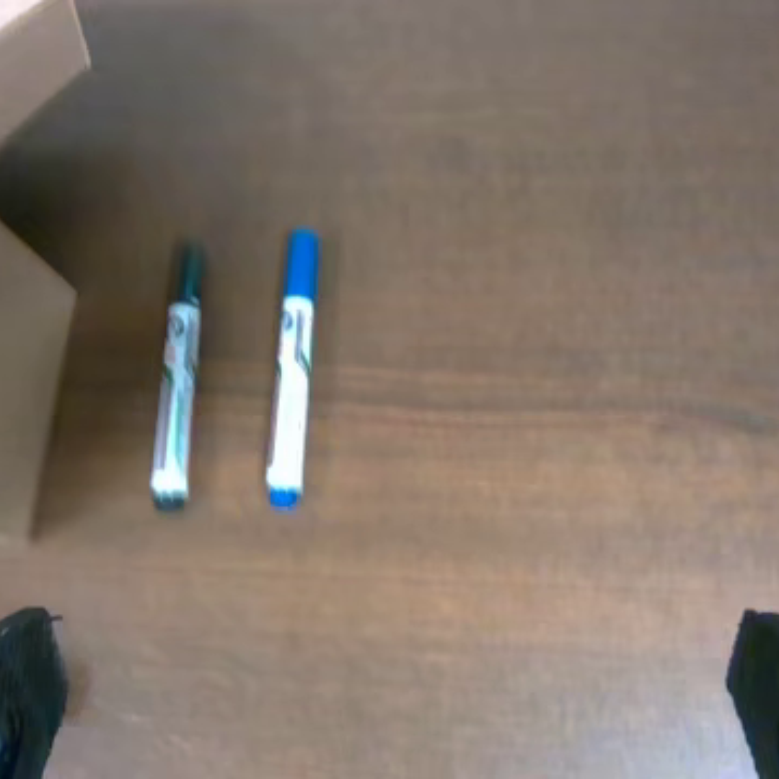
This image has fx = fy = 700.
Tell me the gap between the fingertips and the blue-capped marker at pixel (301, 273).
10.8 inches, roughly.

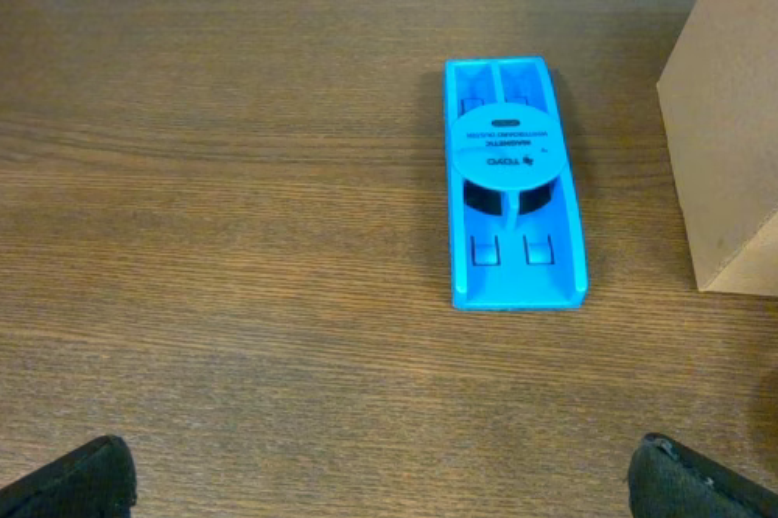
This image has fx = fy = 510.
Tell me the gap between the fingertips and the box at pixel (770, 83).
7.2 inches, roughly.

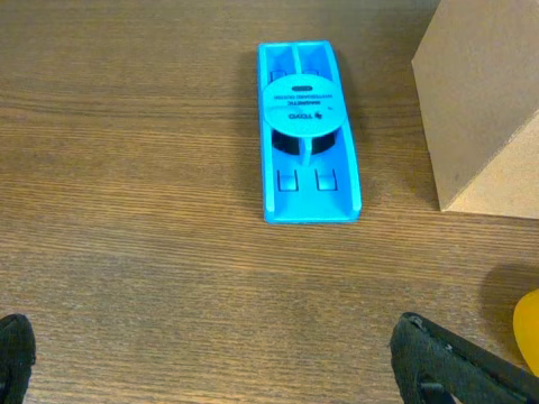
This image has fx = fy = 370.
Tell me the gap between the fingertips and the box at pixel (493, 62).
7.2 inches, roughly.

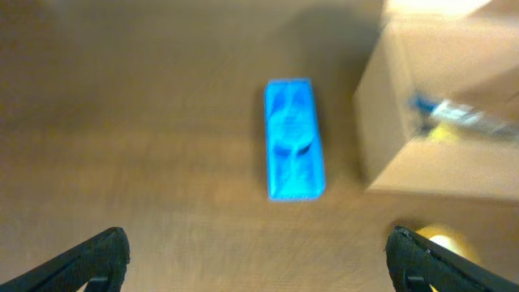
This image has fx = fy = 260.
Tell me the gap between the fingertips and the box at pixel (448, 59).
12.1 inches, roughly.

